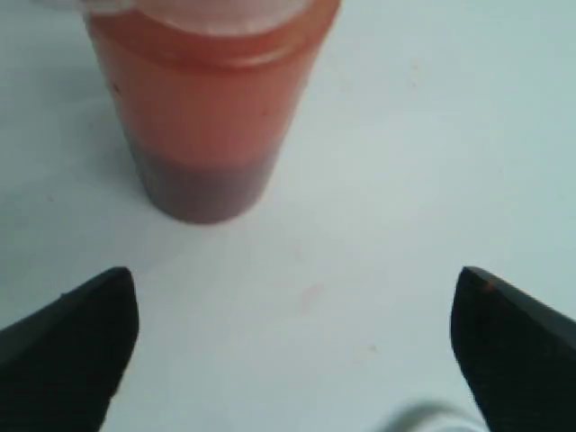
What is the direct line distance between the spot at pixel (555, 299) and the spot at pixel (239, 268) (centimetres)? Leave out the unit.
17.9
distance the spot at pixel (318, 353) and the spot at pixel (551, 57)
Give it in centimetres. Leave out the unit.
25.9
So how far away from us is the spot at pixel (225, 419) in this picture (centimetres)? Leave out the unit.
20.5
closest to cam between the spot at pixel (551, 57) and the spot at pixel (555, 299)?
spot at pixel (555, 299)
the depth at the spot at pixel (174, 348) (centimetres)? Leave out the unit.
21.0
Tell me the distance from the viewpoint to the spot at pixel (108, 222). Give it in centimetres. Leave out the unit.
22.2
